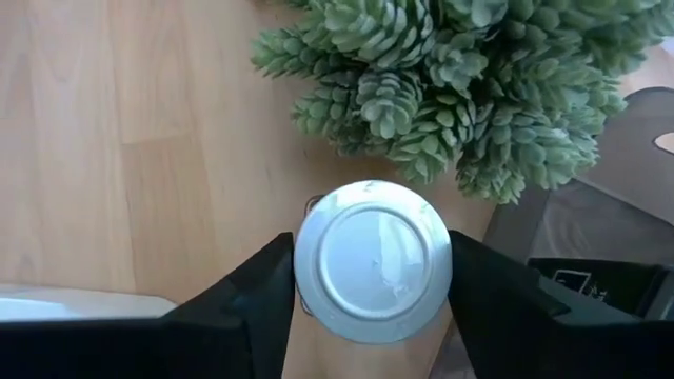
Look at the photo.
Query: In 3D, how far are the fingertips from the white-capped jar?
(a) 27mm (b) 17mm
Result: (b)
